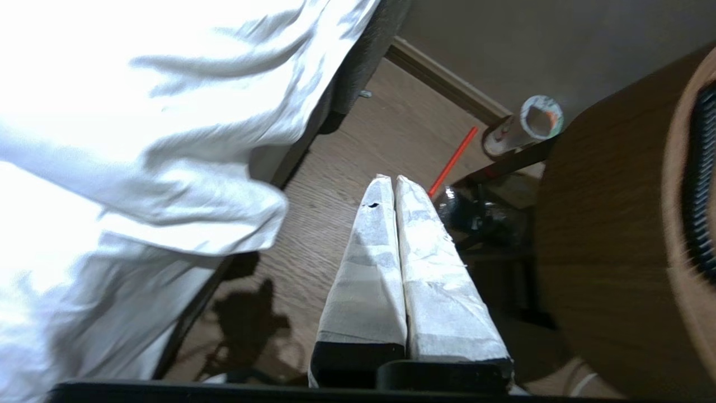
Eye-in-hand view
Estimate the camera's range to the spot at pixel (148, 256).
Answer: approx. 28.5cm
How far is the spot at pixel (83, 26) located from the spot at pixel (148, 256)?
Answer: approx. 16.9cm
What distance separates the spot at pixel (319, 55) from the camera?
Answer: approx. 31.3cm
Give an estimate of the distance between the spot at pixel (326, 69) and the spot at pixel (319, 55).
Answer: approx. 1.4cm
